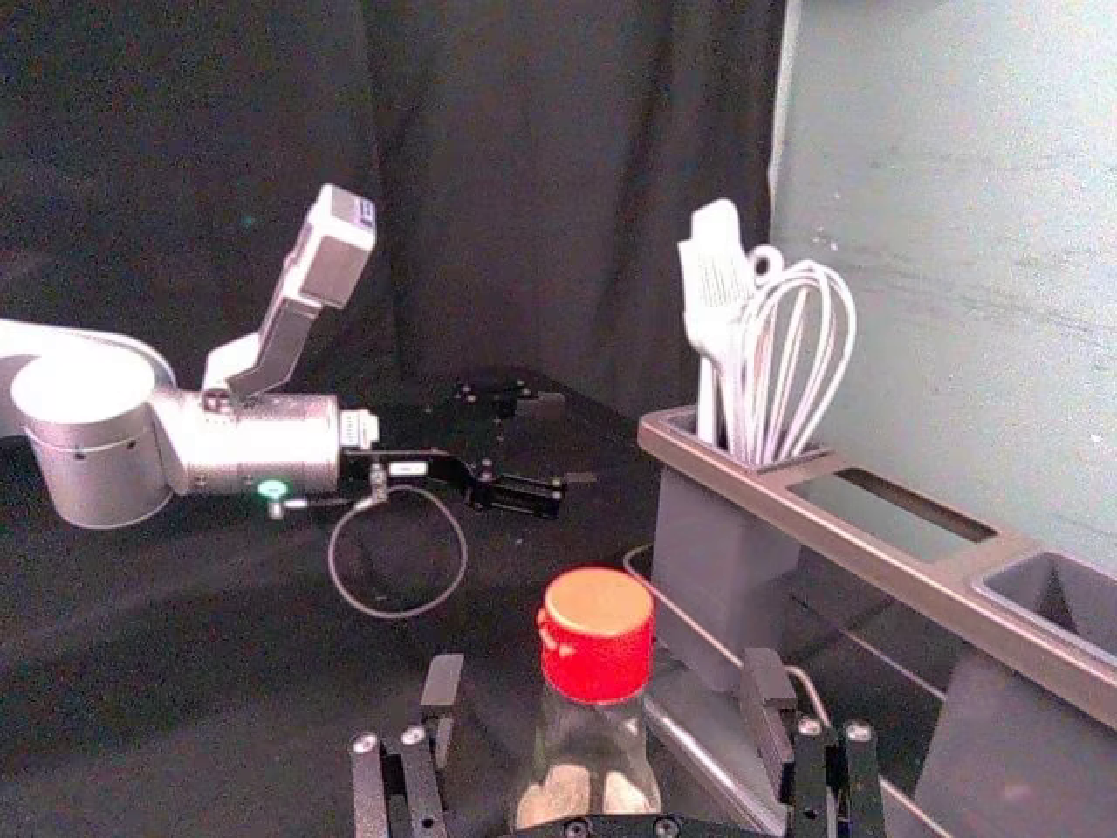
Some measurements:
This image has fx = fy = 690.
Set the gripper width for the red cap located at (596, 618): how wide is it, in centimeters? around 2.8 centimeters
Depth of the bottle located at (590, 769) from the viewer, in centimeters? around 17.8 centimeters
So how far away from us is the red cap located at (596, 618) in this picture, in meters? around 0.171 meters
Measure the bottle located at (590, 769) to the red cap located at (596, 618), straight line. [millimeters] around 42 millimeters
